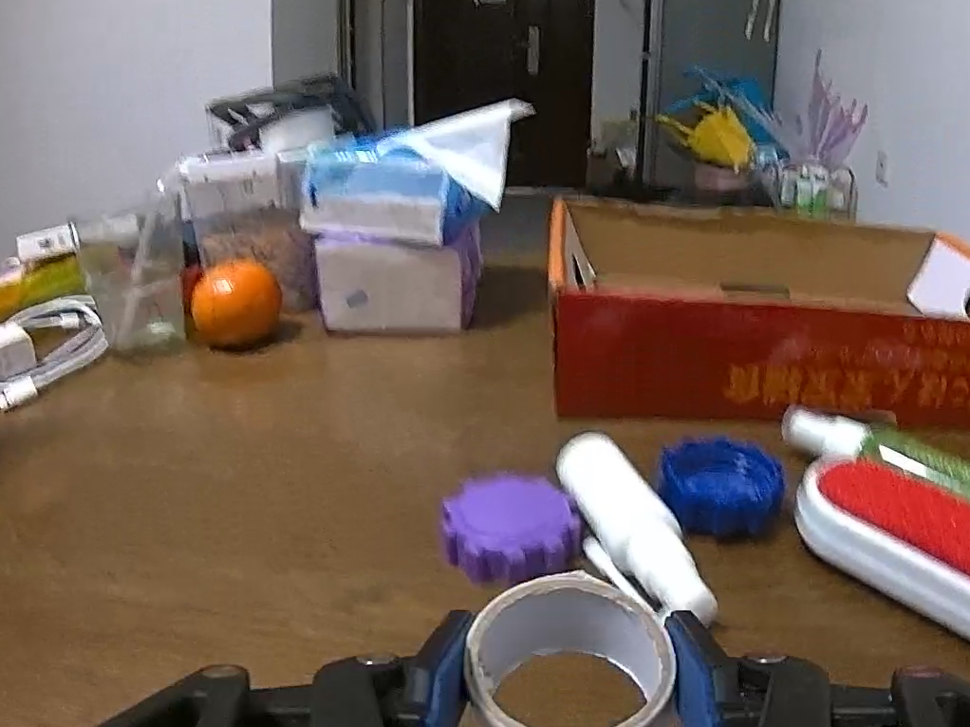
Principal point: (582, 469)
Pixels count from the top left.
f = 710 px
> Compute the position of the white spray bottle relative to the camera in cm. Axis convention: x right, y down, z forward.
(2.2, 2.7, 25.5)
